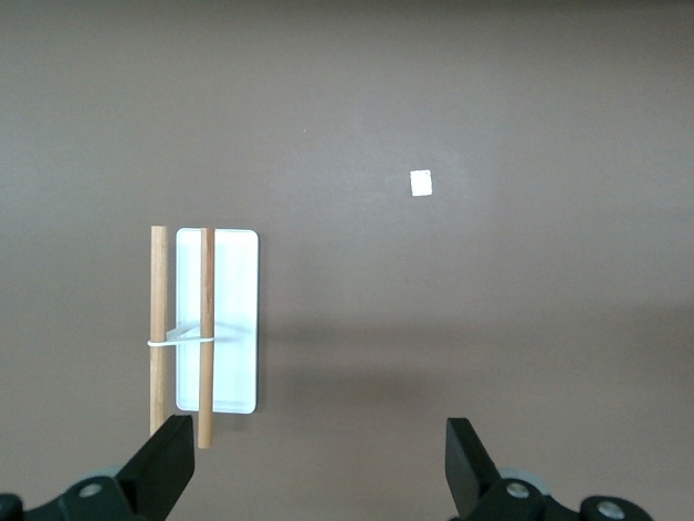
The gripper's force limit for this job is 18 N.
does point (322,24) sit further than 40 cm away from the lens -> Yes
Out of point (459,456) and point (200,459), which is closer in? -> Point (459,456)
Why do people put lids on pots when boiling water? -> A lid keeps heat in, so the water boils faster.
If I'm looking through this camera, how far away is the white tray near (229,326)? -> 55.5 cm
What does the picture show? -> Two black gripper fingers face a plain grey-brown surface with a white rounded panel, two wooden rods joined by a white band, and a small white square.
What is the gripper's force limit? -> The gripper's force limit is 18 N.
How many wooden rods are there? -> There are two wooden rods.
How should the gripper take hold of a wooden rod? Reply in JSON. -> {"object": "wooden rod", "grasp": "pinch across its narrow width", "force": "gentle but firm", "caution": "move slowly, as it is joined to the other rod by a white band"}
